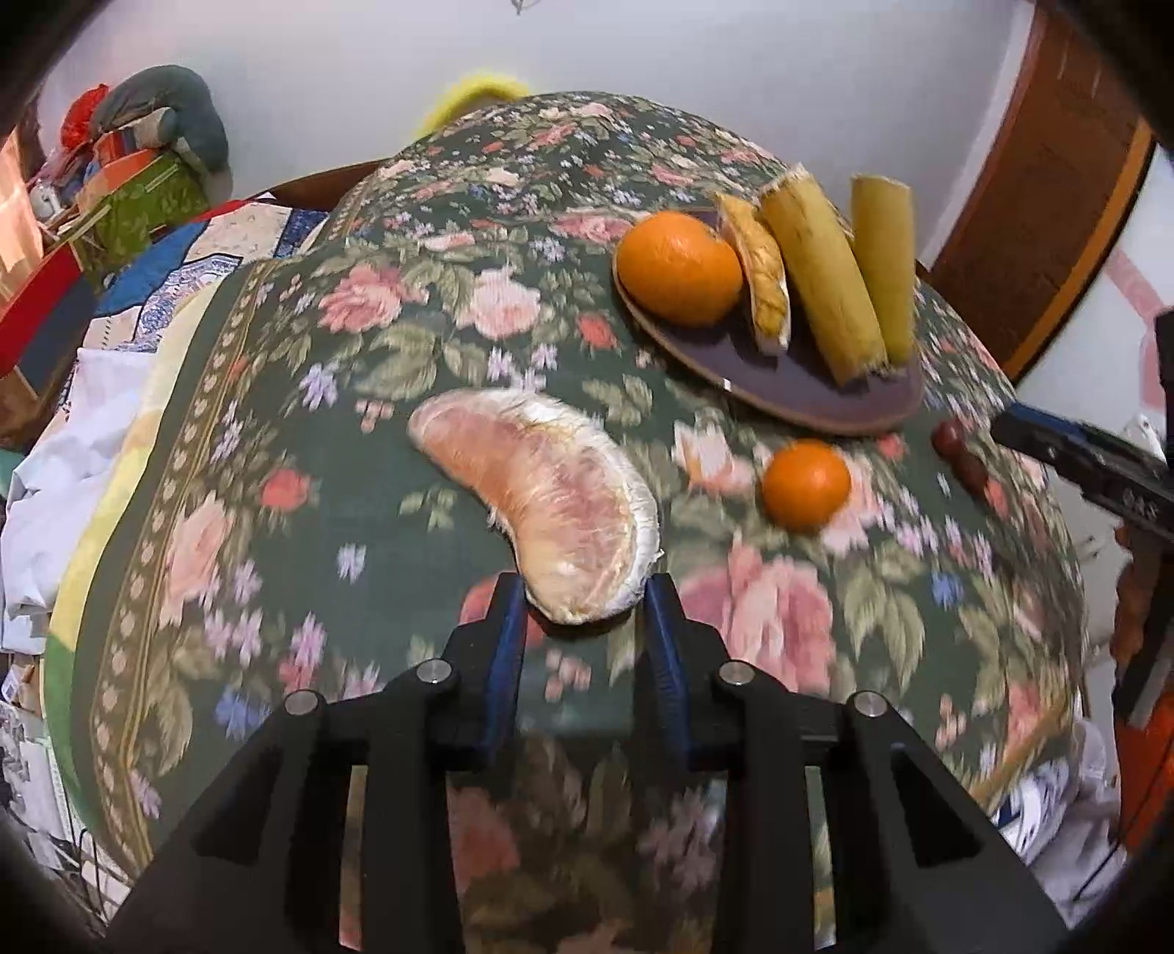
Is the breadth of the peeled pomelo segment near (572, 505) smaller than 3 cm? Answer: Nope
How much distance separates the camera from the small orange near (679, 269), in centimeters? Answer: Approximately 17.9 cm.
